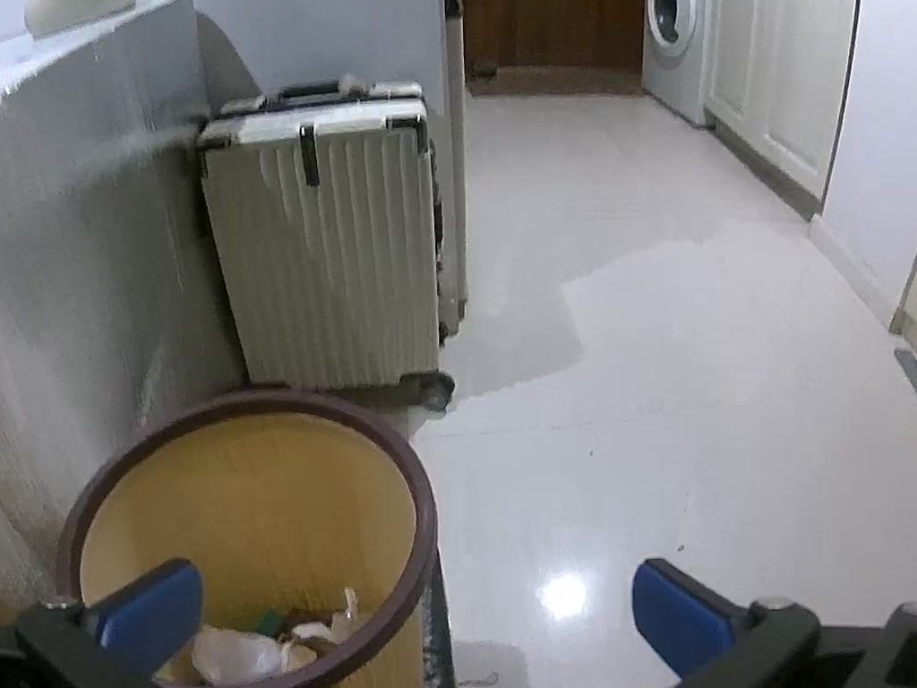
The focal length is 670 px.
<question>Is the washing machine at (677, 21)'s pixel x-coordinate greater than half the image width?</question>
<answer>Yes</answer>
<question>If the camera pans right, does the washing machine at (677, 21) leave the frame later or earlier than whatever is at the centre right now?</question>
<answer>Later</answer>
